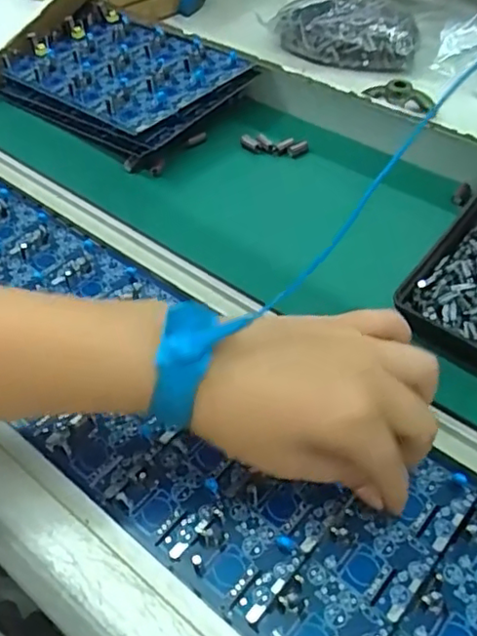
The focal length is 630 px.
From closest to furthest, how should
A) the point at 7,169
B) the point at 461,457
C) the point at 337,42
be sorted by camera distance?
the point at 461,457 → the point at 7,169 → the point at 337,42

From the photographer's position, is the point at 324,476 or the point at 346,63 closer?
the point at 324,476

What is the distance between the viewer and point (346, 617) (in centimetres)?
29.5

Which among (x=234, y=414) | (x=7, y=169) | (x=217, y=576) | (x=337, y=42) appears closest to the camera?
(x=234, y=414)

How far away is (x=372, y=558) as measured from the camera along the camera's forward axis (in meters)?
0.31

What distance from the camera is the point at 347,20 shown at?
2.645ft

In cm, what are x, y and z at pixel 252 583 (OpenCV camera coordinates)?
(0.7, 13.0, 30.6)

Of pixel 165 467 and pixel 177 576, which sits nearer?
pixel 177 576

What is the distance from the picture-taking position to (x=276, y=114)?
54.2 cm

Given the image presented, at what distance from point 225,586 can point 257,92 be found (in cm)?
40.3

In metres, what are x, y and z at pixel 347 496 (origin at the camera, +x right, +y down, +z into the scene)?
(0.058, 0.095, 0.335)

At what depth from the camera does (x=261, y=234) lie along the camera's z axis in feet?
1.66

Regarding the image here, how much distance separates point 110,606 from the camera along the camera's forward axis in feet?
0.94

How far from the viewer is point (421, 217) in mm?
484

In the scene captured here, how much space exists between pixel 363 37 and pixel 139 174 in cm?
45.0

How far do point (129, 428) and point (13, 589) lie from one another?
0.17m

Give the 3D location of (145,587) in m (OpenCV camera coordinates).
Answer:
(-0.044, 0.127, 0.293)

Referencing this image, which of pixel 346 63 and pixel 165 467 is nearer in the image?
pixel 165 467

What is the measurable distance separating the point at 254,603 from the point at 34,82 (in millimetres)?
462

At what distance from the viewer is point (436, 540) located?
0.32 m

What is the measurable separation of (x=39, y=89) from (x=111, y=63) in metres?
0.07

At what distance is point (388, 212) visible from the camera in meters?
0.49

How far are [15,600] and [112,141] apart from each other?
0.35 meters
